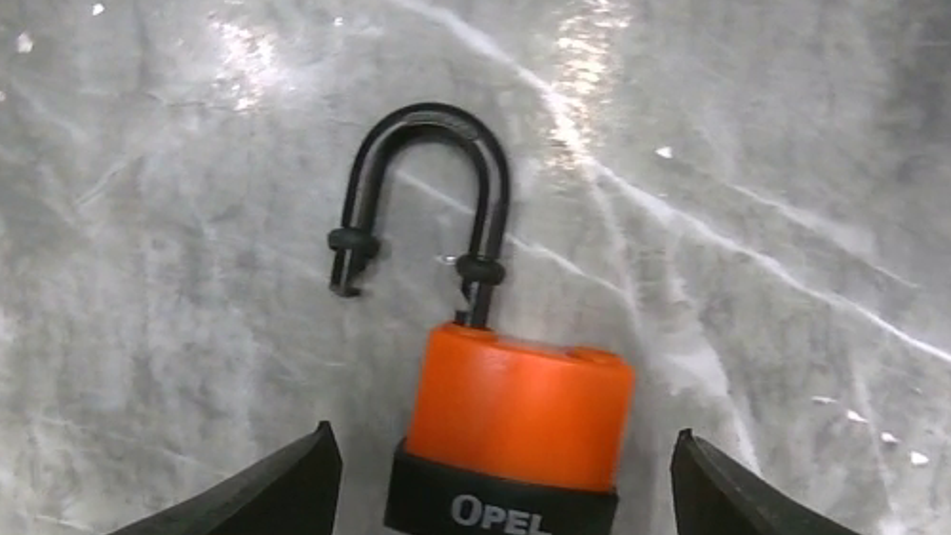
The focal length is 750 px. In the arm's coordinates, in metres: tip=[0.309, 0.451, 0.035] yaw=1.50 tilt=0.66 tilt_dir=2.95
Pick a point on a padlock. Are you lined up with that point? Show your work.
Padlock: pixel (506, 455)
Where the gripper would land, going straight down: (500, 454)
Offset right in the picture ~ 0.001 m
Offset up in the picture ~ 0.002 m
Picture right, in the arm's axes = (cos(yaw), sin(yaw)) = (cos(1.50), sin(1.50)) = (0.071, 0.997)
Picture up, in the arm's axes = (-sin(yaw), cos(yaw)) = (-0.997, 0.071)
Move = offset right * picture right + offset up * picture up = 0.001 * (0.071, 0.997) + 0.002 * (-0.997, 0.071) = (-0.002, 0.001) m
New position = tip + move = (0.309, 0.451) + (-0.002, 0.001) = (0.307, 0.452) m
Distance to move = sqrt((-0.002)**2 + 0.001**2) = 0.002 m
Lined up (within 0.02 m)? 0.002 < 0.02, so yes
